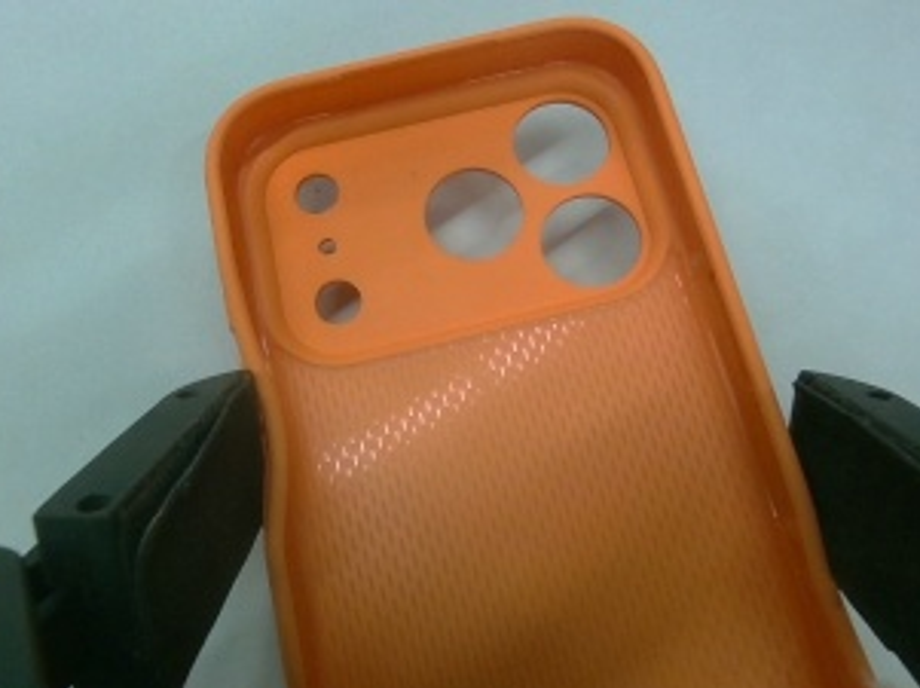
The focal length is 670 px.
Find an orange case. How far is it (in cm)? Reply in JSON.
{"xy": [551, 570], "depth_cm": 8.6}
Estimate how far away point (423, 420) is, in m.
0.09
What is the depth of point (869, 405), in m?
0.08
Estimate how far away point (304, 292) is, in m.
0.10
